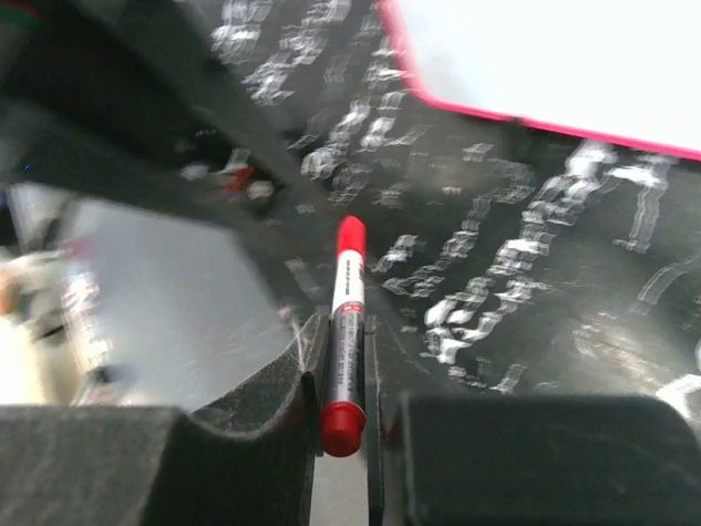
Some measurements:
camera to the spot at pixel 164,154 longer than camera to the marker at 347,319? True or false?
True.

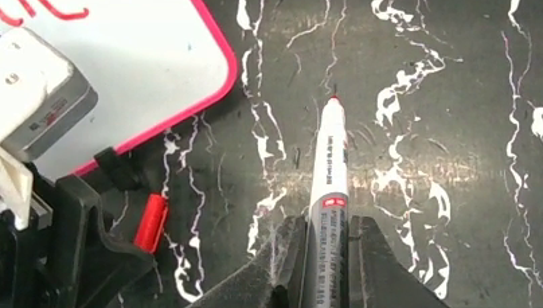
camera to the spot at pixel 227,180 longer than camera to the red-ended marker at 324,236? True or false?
True.

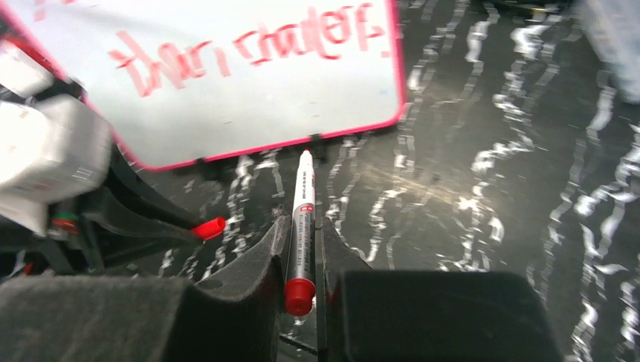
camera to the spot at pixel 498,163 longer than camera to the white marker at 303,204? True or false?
True.

